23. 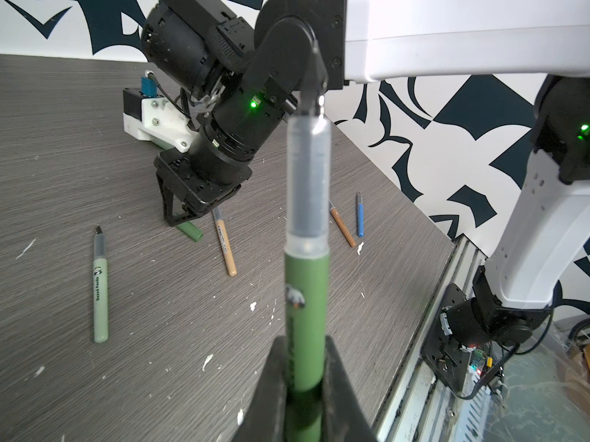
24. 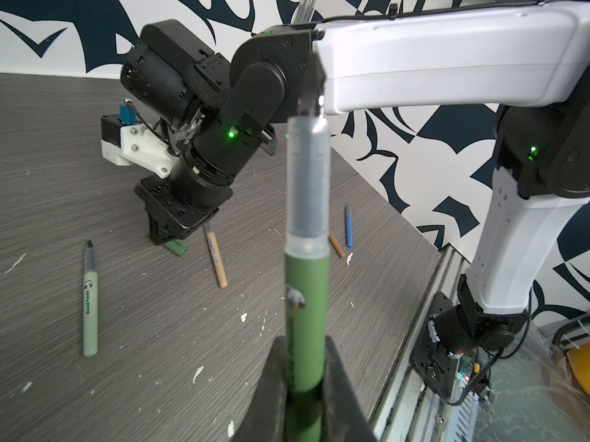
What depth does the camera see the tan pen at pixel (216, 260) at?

350 millimeters

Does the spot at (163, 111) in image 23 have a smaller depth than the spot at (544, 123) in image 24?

No

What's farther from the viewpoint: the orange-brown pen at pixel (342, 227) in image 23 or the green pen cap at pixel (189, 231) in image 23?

The orange-brown pen

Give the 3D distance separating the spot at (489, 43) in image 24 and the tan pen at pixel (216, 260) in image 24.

348 millimeters

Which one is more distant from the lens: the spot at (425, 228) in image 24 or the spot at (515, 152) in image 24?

The spot at (425, 228) in image 24

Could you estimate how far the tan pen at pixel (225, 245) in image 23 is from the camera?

345 millimeters

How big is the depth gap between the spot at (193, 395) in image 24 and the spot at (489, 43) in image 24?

101 millimeters

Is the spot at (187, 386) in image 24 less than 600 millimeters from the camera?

Yes

